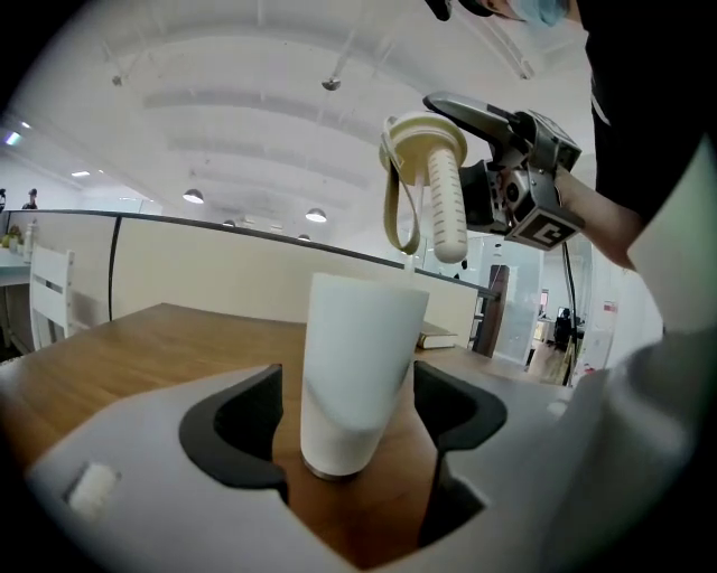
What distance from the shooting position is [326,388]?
0.09 meters

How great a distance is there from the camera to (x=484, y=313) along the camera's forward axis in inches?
48.57

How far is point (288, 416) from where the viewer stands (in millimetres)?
160

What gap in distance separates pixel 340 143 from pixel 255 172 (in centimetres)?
249.3

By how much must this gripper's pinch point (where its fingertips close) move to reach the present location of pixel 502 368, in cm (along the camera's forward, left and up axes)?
(24.2, -40.2, -18.4)

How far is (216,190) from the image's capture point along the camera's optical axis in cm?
412.6

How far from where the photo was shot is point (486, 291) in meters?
1.10

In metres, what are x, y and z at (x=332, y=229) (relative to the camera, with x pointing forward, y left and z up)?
(5.968, 0.834, 1.966)

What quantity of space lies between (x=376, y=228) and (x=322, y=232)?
8.778 ft

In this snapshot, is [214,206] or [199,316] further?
[214,206]

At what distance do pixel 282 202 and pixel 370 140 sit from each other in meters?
3.52

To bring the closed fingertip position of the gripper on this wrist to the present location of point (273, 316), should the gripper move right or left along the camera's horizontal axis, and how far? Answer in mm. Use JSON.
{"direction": "left", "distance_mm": 277}

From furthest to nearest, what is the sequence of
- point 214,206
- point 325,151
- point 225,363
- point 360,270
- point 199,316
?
point 214,206, point 325,151, point 360,270, point 199,316, point 225,363

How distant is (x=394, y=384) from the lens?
93 mm

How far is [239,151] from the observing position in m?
2.90

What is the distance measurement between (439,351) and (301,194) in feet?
17.92

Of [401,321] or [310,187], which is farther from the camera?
[310,187]

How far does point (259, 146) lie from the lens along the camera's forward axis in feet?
9.35

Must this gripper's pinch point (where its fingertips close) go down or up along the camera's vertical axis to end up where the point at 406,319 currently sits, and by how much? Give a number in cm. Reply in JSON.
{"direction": "up", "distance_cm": 3.4}

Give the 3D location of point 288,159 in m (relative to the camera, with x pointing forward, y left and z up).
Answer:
(3.320, 1.575, 2.952)

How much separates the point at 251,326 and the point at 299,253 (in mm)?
272

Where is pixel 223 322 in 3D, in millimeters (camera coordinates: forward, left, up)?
(388, 359, -108)

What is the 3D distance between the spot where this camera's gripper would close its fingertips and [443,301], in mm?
860

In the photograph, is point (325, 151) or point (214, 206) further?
point (214, 206)

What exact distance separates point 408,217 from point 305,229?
400.9cm

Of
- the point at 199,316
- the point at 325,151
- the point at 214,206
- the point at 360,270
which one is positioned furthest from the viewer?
the point at 214,206

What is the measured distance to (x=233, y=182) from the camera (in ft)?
13.01
